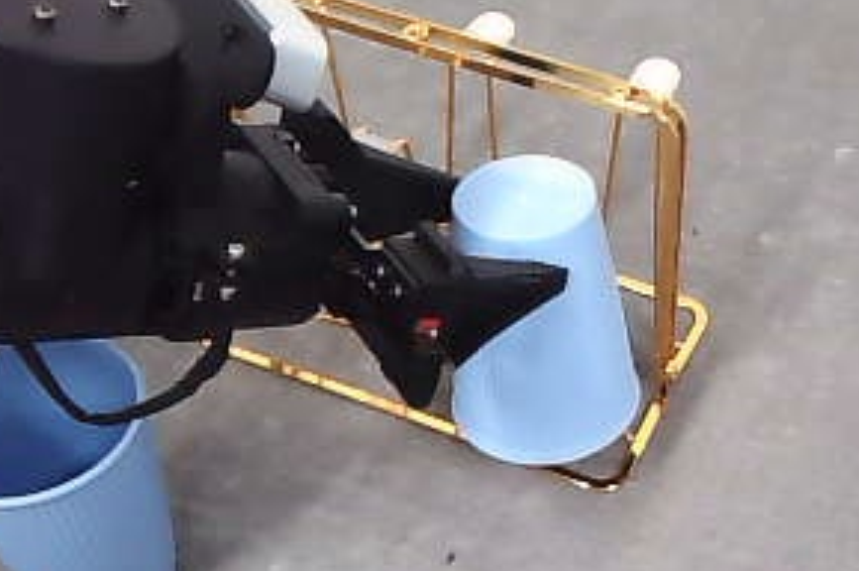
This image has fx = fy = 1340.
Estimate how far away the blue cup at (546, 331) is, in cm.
54.7
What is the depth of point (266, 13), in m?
0.383
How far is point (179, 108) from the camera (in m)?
0.364
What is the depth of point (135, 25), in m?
0.352
